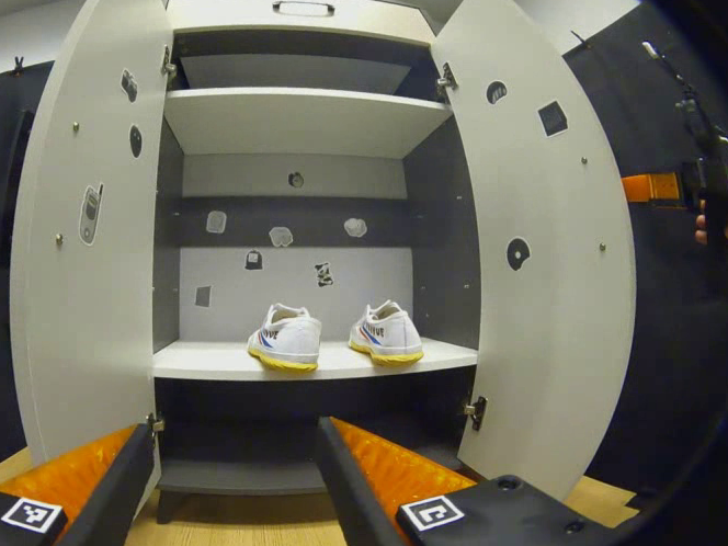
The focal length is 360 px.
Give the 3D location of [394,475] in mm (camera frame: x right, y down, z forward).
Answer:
(17, 77, 103)

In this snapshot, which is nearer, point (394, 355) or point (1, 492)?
point (1, 492)

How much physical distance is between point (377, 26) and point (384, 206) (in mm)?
425

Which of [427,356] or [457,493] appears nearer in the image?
[457,493]

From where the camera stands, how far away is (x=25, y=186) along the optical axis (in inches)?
4.90

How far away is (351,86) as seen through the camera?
689 mm

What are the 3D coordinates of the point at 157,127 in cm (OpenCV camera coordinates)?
(-25.8, -22.7, 37.0)

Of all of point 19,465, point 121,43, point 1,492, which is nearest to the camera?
point 1,492

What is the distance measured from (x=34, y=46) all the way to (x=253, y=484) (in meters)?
1.785

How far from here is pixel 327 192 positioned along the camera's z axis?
72.4 centimetres

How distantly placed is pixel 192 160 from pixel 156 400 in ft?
1.807

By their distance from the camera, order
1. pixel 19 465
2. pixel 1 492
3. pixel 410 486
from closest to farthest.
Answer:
pixel 1 492 < pixel 410 486 < pixel 19 465

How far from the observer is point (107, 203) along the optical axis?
23.6 cm

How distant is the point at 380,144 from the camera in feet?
2.226

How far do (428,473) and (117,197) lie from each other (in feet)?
1.094

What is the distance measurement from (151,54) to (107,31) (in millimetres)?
157

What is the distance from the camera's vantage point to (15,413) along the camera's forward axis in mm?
558

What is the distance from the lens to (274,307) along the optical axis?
48.7cm

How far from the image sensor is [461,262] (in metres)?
0.577

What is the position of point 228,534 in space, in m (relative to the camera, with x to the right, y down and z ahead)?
(-0.155, 0.472, 0.380)

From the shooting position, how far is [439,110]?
1.764 ft

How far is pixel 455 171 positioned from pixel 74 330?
578mm

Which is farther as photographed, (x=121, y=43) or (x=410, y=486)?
(x=121, y=43)
